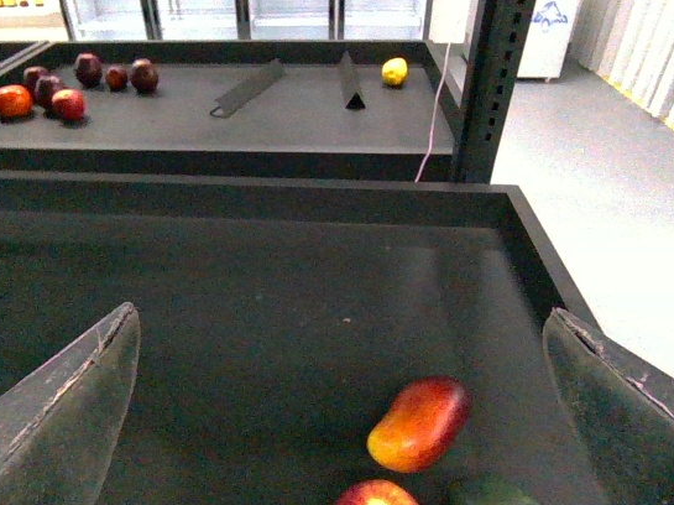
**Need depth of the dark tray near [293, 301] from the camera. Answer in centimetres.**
67.0

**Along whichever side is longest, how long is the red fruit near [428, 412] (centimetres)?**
11.3

